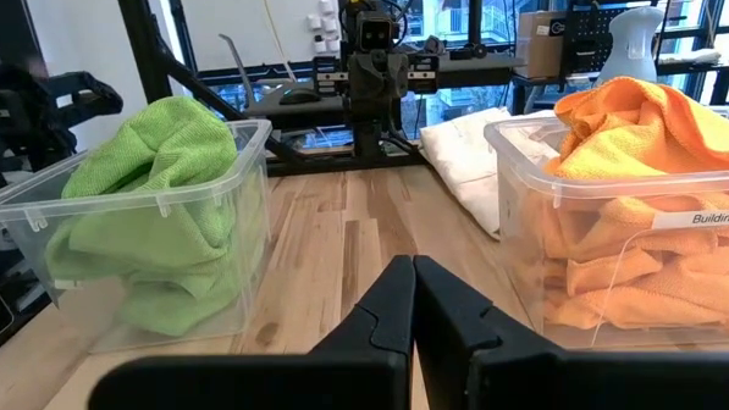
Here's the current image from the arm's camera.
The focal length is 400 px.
The Euclidean distance from the surface at (x=581, y=59) to the surface at (x=7, y=82) measures 2.400 m.
Between the surface at (x=282, y=256) and the surface at (x=51, y=51), the nearer to the camera turns out to be the surface at (x=282, y=256).
From the camera's viewpoint, the closer of the surface at (x=551, y=256) and the surface at (x=203, y=107) is the surface at (x=551, y=256).
Of the surface at (x=581, y=59) and the surface at (x=7, y=82), the lower depth value goes to the surface at (x=7, y=82).
Seen from the camera, the surface at (x=540, y=287) lies at a depth of 0.308 m.
